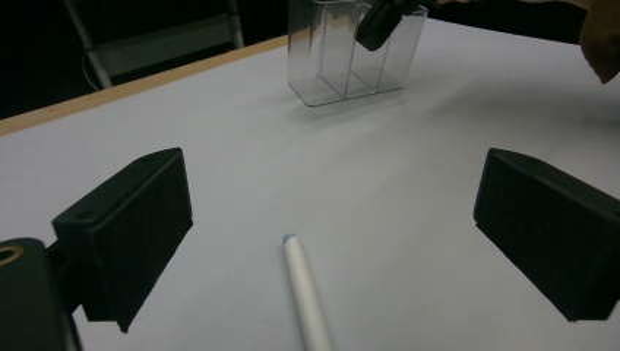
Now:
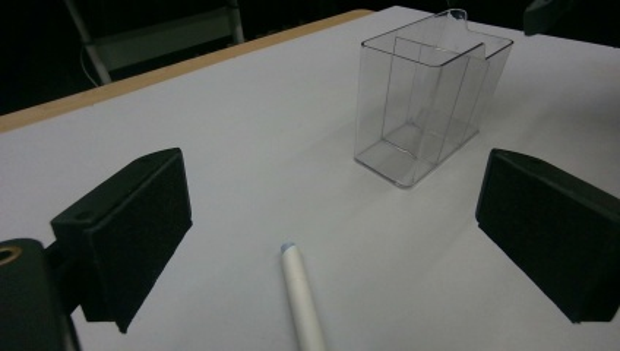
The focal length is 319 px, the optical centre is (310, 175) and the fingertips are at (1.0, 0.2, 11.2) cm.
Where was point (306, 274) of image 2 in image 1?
[307, 263]
